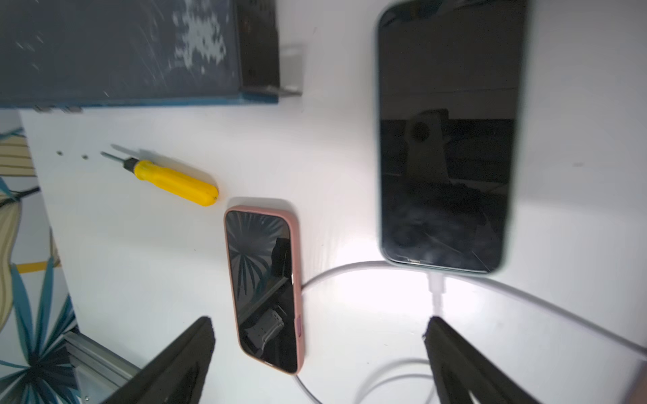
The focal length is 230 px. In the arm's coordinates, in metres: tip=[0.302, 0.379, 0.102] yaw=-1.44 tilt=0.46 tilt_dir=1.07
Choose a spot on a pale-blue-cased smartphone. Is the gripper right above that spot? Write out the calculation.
Pale-blue-cased smartphone: pixel (444, 139)
Going straight down, the gripper lands at: (361, 247)
Error right in the picture ≈ 0.047 m
Error up in the picture ≈ 0.074 m
Picture right, in the arm's axes = (cos(yaw), sin(yaw)) = (cos(-1.44), sin(-1.44)) = (0.130, -0.991)
Picture up, in the arm's axes = (-sin(yaw), cos(yaw)) = (0.991, 0.130)
Move = error right * picture right + error up * picture up = 0.047 * (0.130, -0.991) + 0.074 * (0.991, 0.130) = (0.079, -0.037) m
Target = tip + move = (0.302, 0.379) + (0.079, -0.037) = (0.381, 0.342) m
Distance to move = sqrt(0.079^2 + (-0.037)^2) = 0.087 m
Lined up (within 0.02 m)? 0.087 >= 0.02, so no
